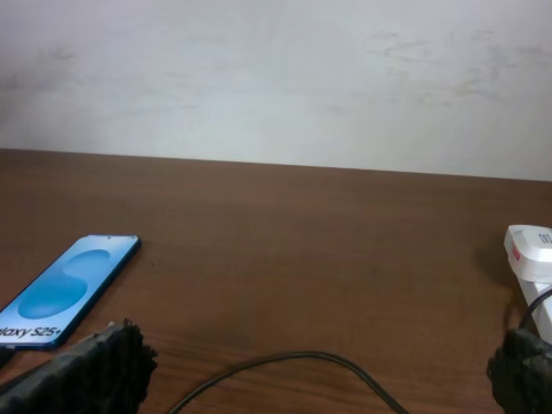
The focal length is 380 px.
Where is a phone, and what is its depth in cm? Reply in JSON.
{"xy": [39, 318], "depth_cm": 32.3}
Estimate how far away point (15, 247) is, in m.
0.435
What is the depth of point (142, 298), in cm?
36.0
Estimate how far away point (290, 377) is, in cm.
28.3
